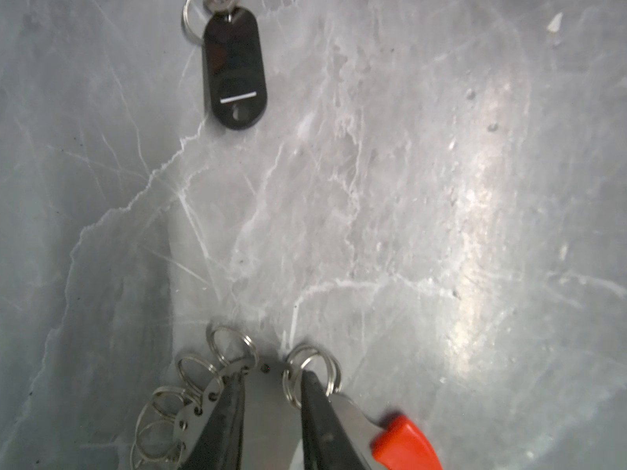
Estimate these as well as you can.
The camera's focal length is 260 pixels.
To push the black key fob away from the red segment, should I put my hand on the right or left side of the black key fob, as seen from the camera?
right
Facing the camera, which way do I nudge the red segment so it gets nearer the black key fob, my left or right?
right
